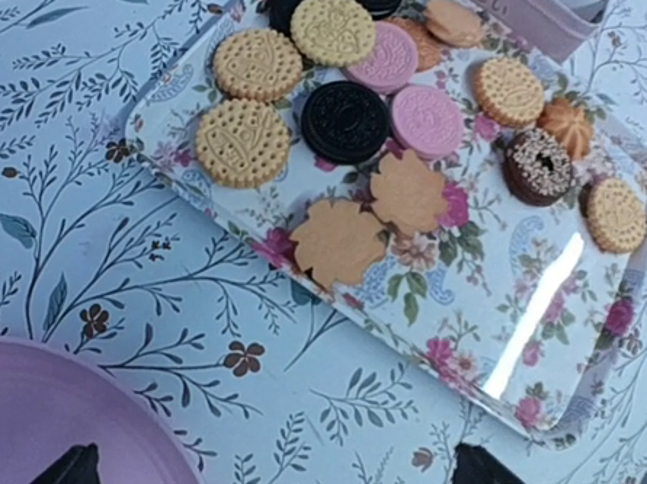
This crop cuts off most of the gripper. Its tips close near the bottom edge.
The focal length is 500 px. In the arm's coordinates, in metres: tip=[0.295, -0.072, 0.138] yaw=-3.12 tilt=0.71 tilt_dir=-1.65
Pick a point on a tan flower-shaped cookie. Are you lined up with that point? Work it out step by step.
Tan flower-shaped cookie: pixel (339, 239)
Where the gripper would land if it went straight down: (252, 408)
Offset right in the picture ≈ 0.040 m
Offset up in the picture ≈ 0.079 m
Picture right, in the arm's axes = (cos(yaw), sin(yaw)) = (cos(-3.12), sin(-3.12)) = (-1.000, -0.022)
Picture up, in the arm's axes = (-sin(yaw), cos(yaw)) = (0.022, -1.000)
Move = offset right × picture right + offset up × picture up = 0.040 × (-1.000, -0.022) + 0.079 × (0.022, -1.000) = (-0.038, -0.080) m
New position = tip + move = (0.295, -0.072) + (-0.038, -0.080) = (0.257, -0.152) m
Length of the move = √((-0.038)² + (-0.080)²) = 0.089 m
Lined up (within 0.02 m)? 0.089 ≥ 0.02, so no
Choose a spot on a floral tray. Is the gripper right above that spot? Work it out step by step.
Floral tray: pixel (503, 303)
Where the gripper would land if it went straight down: (252, 408)
Offset right in the picture ≈ 0.134 m
Offset up in the picture ≈ 0.048 m
Picture right, in the arm's axes = (cos(yaw), sin(yaw)) = (cos(-3.12), sin(-3.12)) = (-1.000, -0.022)
Picture up, in the arm's axes = (-sin(yaw), cos(yaw)) = (0.022, -1.000)
Move = offset right × picture right + offset up × picture up = 0.134 × (-1.000, -0.022) + 0.048 × (0.022, -1.000) = (-0.133, -0.051) m
New position = tip + move = (0.295, -0.072) + (-0.133, -0.051) = (0.162, -0.123) m
Length of the move = √((-0.133)² + (-0.051)²) = 0.142 m
Lined up (within 0.02 m)? 0.142 ≥ 0.02, so no
